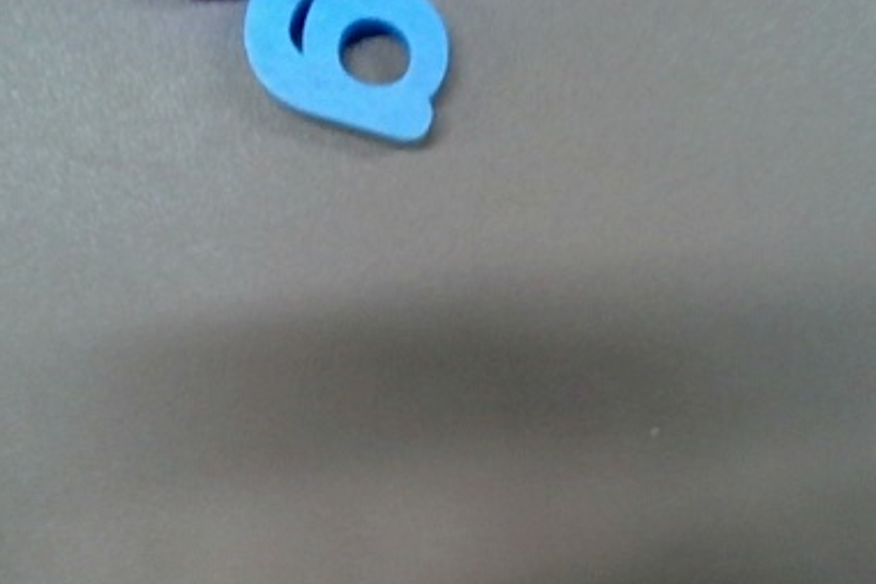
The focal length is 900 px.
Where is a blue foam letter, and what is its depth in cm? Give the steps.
Position in the image: (300, 72)
Edges: (246, 18), (444, 74)
Size in pixels = sqrt((444 - 246)^2 + (74 - 18)^2) = 206 px
Physical size ≈ 3.3 cm
Distance = focal length * physical size / size in pixels = 900 * 3.3 / 206 = 14.4 cm
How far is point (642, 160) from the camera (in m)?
0.158
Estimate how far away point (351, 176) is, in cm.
15.4
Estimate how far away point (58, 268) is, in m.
0.153
